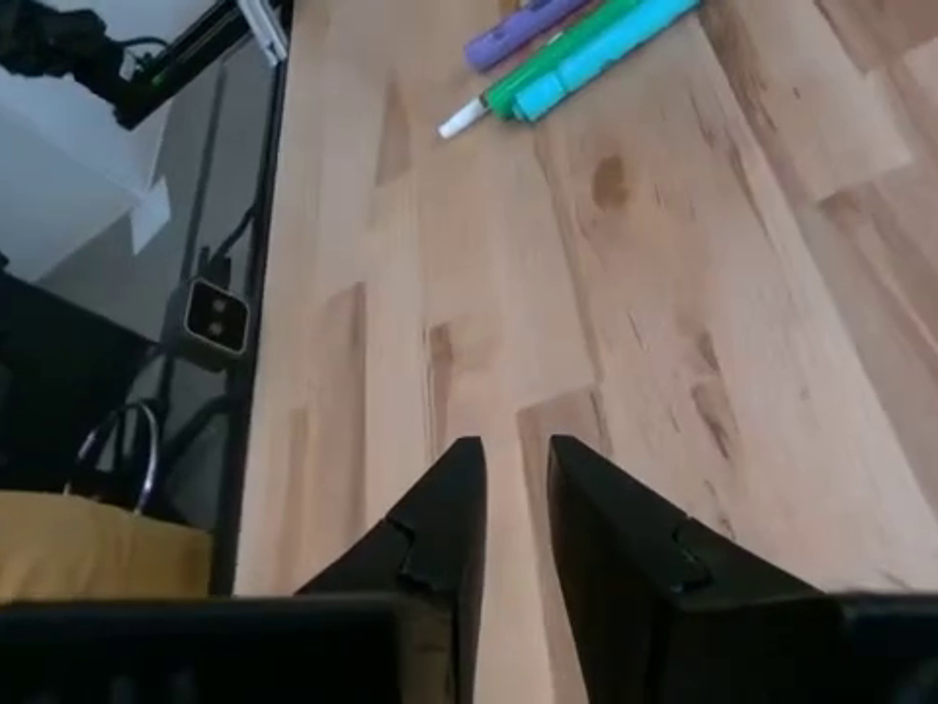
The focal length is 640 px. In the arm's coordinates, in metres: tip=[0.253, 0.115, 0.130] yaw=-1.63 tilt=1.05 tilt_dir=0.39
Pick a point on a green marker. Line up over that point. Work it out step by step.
Green marker: at (563, 45)
Where the gripper would land: (756, 587)
Offset right in the image ≈ -0.029 m
Offset up in the image ≈ 0.282 m
Image right, in the arm's axes = (cos(yaw), sin(yaw)) = (cos(-1.63), sin(-1.63)) = (-0.059, -0.998)
Image up, in the arm's axes = (-sin(yaw), cos(yaw)) = (0.998, -0.059)
Move = offset right × image right + offset up × image up = -0.029 × (-0.059, -0.998) + 0.282 × (0.998, -0.059) = (0.283, 0.012) m
Goal = tip + move = (0.253, 0.115) + (0.283, 0.012) = (0.536, 0.127) m
Length of the move = √(0.283² + 0.012²) = 0.283 m
Lined up before moving (within 0.02 m)? 0.283 ≥ 0.02, so no
